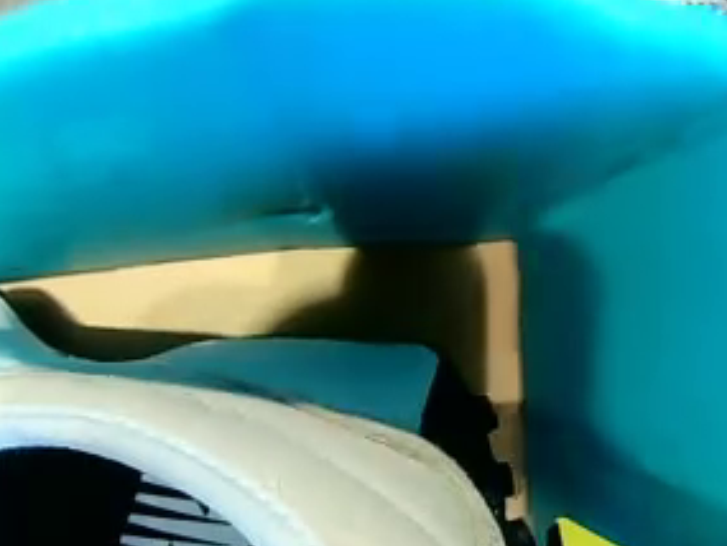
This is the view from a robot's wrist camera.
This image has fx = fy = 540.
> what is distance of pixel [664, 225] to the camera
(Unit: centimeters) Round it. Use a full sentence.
Looking through the camera, pixel [664, 225] is about 8 cm away.
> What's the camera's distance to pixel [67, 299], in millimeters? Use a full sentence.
From where the picture was taken, pixel [67, 299] is about 182 mm away.
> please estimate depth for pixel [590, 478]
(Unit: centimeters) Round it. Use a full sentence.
Relative to the camera, pixel [590, 478] sits at a depth of 12 cm.
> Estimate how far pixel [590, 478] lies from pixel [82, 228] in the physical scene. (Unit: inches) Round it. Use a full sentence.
The Euclidean distance from pixel [82, 228] to pixel [590, 478] measures 6 in.
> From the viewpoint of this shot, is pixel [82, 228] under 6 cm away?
no
